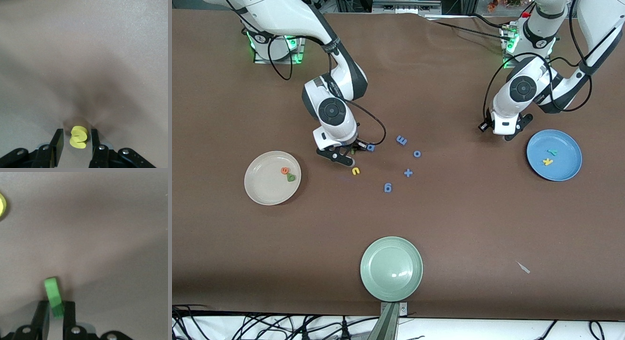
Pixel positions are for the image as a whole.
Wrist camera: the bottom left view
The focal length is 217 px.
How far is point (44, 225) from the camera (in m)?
0.148
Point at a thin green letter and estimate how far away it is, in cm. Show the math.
Pixel: (54, 297)
Opposite edges: (49, 278), (59, 318)
Span in the image = √((59 - 49)² + (318 - 278)²) = 41 px
Real span ≈ 3.1 cm
Distance = focal length · real span / span in the image = 217 · 3.1 / 41 = 16.4 cm
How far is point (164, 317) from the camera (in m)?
0.172
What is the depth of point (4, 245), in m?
0.150
